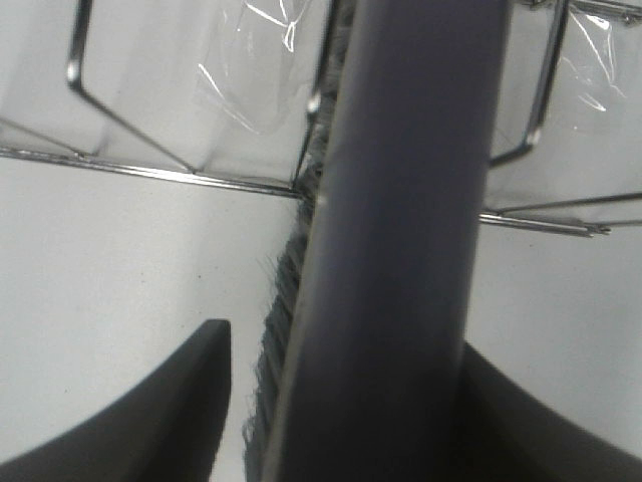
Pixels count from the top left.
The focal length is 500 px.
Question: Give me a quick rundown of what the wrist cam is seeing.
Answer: A long, dark, blurry object with bristles along its left edge runs down the middle of the view, close to the camera. Behind it is a plain pale surface with a thin metal wire rack across the upper part and some clear, shiny plastic. Dark gripper fingers show at the bottom on both sides.

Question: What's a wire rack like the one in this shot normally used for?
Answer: It's normally used for holding or organising items, such as dishes left to drain.

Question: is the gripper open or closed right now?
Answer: Partly open, around the dark object

Question: How far is the point at <496, 343> located from the purple brush handle at <401, 231> in m? Leave out the unit.
Answer: 0.130

Question: Which has the larger depth value, the point at <496, 343> or the purple brush handle at <401, 231>?
Answer: point at <496, 343>

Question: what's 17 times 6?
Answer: 17 times 6 is 102.

